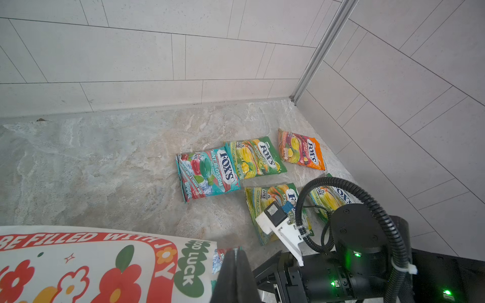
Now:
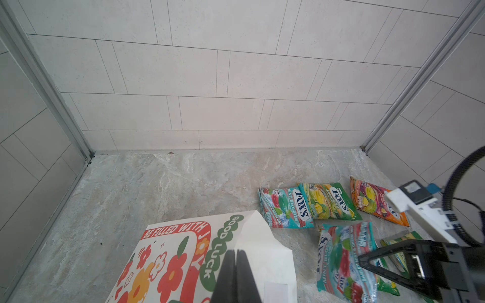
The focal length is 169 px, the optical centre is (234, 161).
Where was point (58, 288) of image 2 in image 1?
out of view
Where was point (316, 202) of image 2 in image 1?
[242, 161]
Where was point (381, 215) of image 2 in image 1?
[303, 164]
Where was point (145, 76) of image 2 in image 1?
out of view
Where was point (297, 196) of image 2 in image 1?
[222, 158]
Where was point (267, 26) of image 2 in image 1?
out of view
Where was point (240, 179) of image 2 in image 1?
[153, 146]
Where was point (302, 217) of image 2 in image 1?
[227, 180]
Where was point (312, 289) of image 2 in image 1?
hidden
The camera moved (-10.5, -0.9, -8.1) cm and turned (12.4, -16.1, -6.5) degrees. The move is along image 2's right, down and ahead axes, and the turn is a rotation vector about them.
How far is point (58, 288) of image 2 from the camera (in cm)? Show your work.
Match in image 1: out of view, so can't triangulate
Depth by eye: about 34.3 cm
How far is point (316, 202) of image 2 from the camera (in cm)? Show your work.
Match in image 1: (242, 161)
Lens distortion: small
Without the rotation = (242, 161) rotated by (-12.4, 16.1, 6.5) degrees = (290, 203)
Shift in x = 290 - 316 = -26 px
Pixels from centre = 290 - 234 = 56 px
Depth = (focal length * move right - pixels from centre * move ahead) / shift = (169 * (-10.5) - 56 * (-8.1)) / (-26) = (-1774.5 - (-453.6)) / (-26) = -1320.9 / (-26) = 50.8 cm
